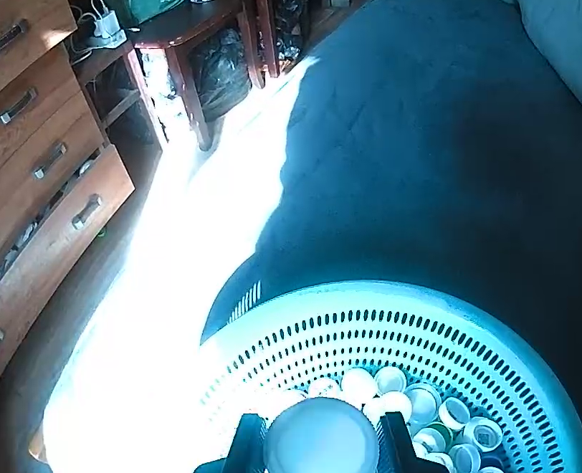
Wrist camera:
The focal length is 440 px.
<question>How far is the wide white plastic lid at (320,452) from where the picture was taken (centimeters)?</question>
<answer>10.8 cm</answer>
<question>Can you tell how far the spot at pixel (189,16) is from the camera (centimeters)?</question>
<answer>117.5 cm</answer>
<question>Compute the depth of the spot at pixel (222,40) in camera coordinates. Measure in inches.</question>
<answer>52.7 in</answer>
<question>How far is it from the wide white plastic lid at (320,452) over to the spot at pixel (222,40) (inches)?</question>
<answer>56.6 in</answer>
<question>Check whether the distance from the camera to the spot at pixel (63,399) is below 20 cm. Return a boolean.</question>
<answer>False</answer>
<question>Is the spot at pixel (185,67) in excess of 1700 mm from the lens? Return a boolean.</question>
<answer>False</answer>
